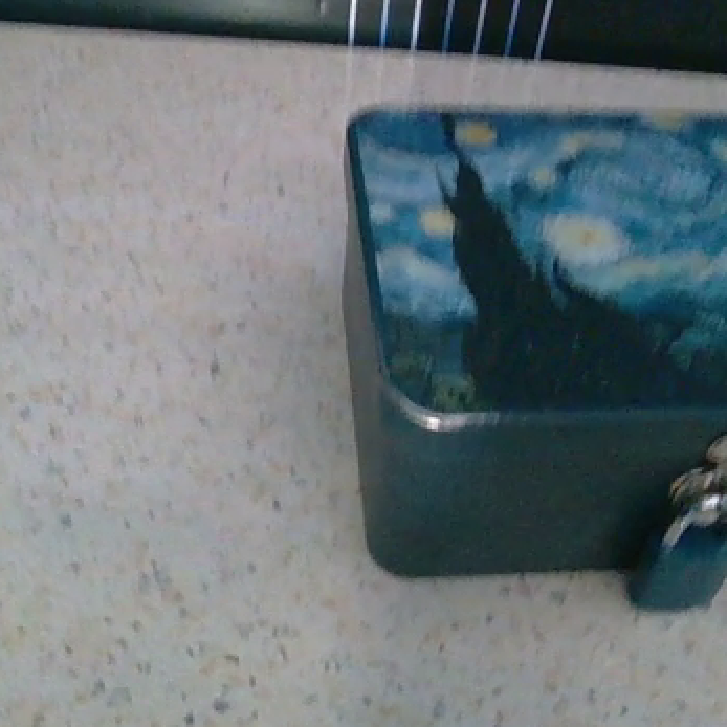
### Would packing the dim padlock away shrink the tally of items right of the gripper in the camera's view?
yes

### If this picture were projected onto a translucent screen, which side would the dim padlock be on for someone watching from behind it: left or right?
left

